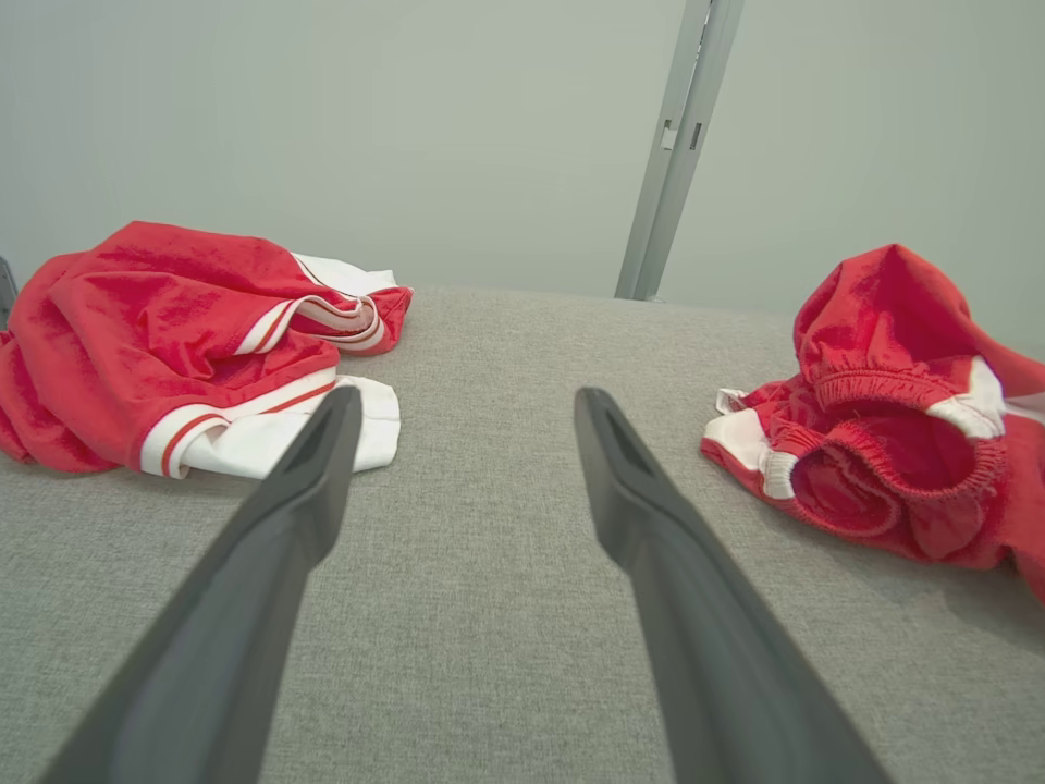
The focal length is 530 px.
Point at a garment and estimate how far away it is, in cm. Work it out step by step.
Pixel: (943, 450)
Edges: (898, 553), (1038, 363)
Size in the image = √((1038 - 898)² + (553 - 363)²) = 236 px
Actual size ≈ 10.2 cm
Distance = focal length × actual size / size in the image = 530 × 10.2 / 236 = 22.9 cm
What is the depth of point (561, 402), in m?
0.33
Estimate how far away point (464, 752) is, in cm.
17.7
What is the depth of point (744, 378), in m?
0.37
